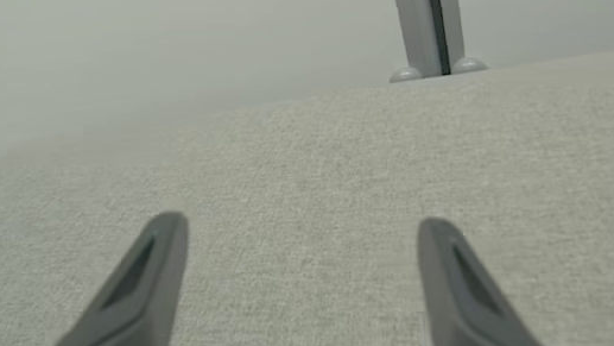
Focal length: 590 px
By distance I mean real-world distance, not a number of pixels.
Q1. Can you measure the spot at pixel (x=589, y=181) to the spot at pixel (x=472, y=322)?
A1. 7.2 in.

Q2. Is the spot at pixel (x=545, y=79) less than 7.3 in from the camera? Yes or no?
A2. No.

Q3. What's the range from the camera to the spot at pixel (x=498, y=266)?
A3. 8.2 in.

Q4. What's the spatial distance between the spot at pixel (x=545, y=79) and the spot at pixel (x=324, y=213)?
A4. 6.5 in.

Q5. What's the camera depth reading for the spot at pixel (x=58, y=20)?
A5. 30.0 in.

